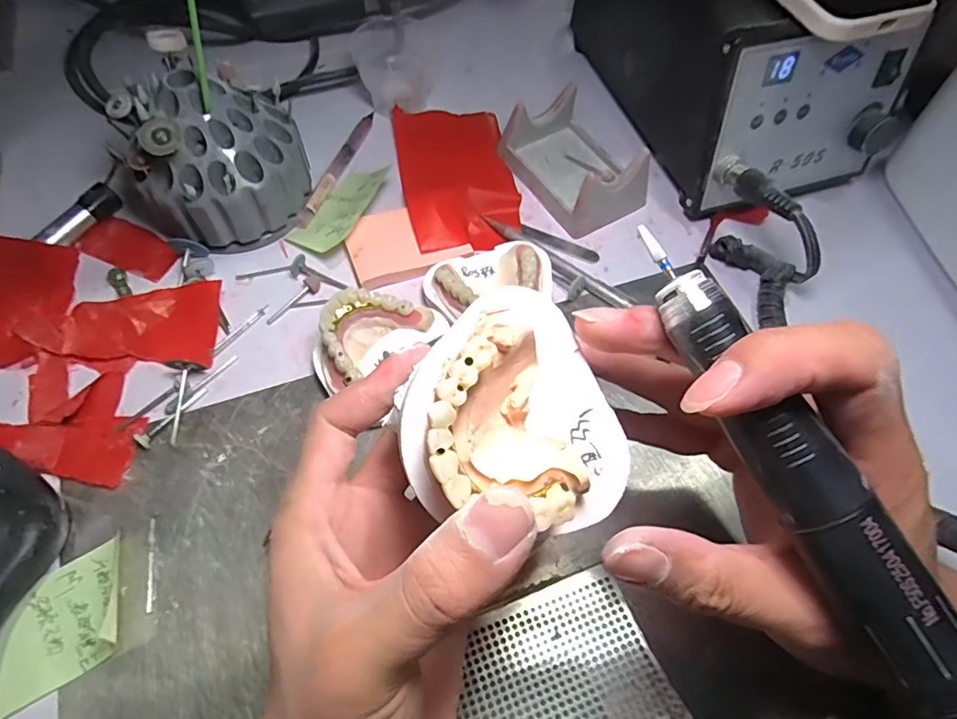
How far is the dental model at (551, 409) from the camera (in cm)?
16.0
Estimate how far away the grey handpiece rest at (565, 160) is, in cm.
36.9
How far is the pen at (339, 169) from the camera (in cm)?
37.8
